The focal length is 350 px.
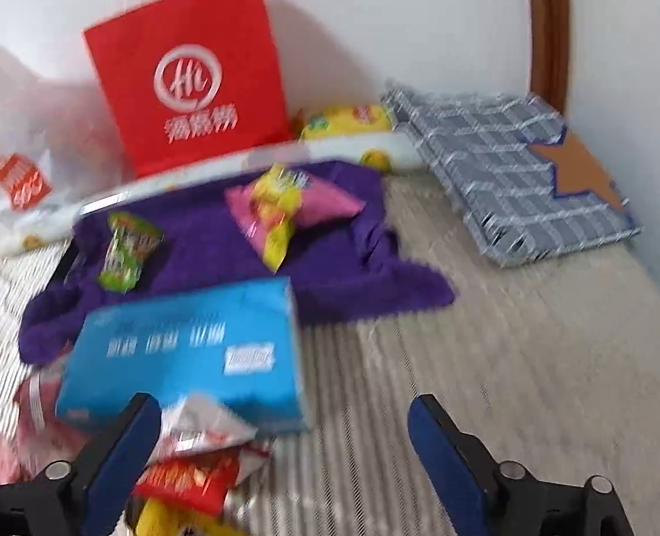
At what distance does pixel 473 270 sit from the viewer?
0.977 ft

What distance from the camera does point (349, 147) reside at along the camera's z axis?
16.21 inches

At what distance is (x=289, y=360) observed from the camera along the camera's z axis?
0.176 meters

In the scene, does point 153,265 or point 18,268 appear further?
point 18,268

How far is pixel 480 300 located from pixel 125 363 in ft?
0.864

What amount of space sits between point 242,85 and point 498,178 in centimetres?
31.4

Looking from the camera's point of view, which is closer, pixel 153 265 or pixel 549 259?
pixel 549 259

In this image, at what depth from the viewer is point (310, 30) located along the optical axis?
0.438 metres

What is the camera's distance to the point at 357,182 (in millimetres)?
369

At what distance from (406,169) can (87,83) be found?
503 millimetres

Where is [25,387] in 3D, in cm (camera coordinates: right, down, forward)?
(-21.5, 8.2, 17.0)

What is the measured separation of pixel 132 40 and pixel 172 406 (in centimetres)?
41.0

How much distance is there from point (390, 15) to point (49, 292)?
0.580m

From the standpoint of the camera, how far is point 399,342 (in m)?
0.246

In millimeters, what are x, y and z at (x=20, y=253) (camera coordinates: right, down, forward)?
(-467, -36, 384)

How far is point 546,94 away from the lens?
1.626 feet

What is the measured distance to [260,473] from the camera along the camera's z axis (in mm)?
179

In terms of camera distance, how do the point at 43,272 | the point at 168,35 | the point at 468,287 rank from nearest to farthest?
the point at 468,287, the point at 168,35, the point at 43,272

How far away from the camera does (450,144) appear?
350mm

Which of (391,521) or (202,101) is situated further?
(202,101)

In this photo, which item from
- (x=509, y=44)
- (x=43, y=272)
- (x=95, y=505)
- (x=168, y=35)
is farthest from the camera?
(x=509, y=44)

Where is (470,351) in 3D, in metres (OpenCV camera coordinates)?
(0.103, 0.058, 0.235)

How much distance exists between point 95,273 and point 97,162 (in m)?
0.190
